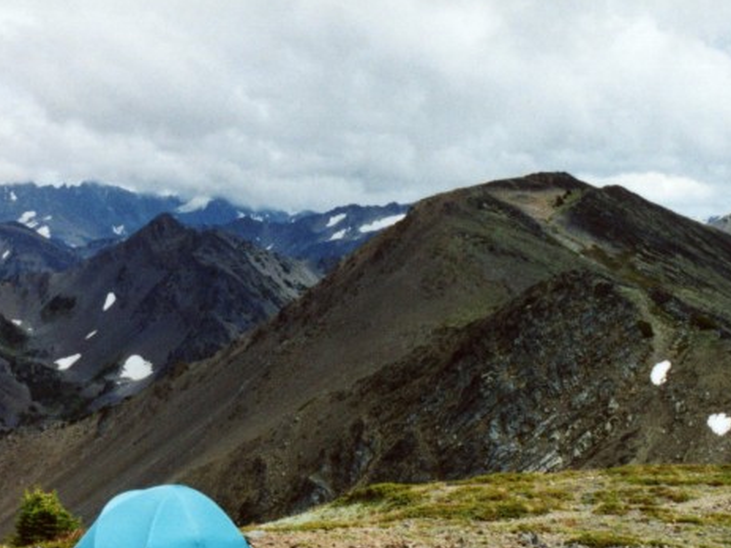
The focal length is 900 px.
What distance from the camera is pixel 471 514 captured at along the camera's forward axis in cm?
3780

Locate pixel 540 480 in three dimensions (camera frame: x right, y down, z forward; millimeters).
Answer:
(9444, 11560, 51644)

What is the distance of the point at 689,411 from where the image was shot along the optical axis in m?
80.8

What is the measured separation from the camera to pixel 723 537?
30.9 m

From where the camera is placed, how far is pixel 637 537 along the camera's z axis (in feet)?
99.7

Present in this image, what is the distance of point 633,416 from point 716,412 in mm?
6299

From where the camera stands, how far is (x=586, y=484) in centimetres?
4841

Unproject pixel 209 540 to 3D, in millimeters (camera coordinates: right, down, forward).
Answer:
(-3942, 6736, 22080)

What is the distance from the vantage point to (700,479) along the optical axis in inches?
1976

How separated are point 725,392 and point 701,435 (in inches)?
261

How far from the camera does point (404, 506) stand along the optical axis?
43.4 meters

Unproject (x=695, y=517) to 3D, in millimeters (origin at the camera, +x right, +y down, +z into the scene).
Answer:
(12096, 9199, 35743)

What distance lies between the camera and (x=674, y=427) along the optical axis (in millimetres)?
79076

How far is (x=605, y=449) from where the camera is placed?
7905 centimetres
